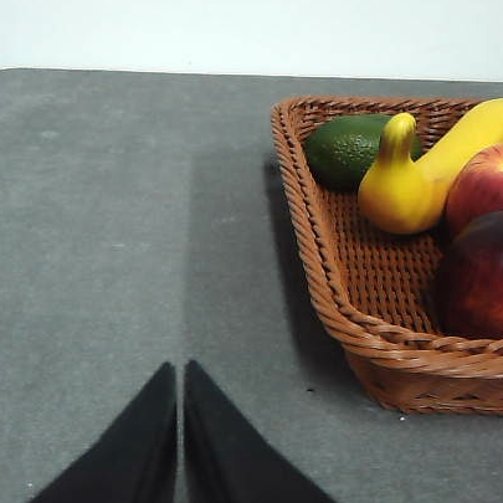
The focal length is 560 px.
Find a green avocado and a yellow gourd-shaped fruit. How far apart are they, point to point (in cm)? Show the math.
Green avocado: at (340, 148), depth: about 40.4 cm
Yellow gourd-shaped fruit: at (401, 191), depth: about 31.9 cm
Gap across the image: about 4.0 cm
Depth gap = 40.4 - 31.9 = 8.5 cm
Distance = sqrt(gap across the image^2 + depth gap^2) = sqrt(4.0^2 + 8.5^2) = 9.4 cm
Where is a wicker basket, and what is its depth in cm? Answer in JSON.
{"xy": [368, 276], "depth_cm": 33.5}
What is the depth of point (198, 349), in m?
0.30
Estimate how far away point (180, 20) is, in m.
0.67
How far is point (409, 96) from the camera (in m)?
0.66
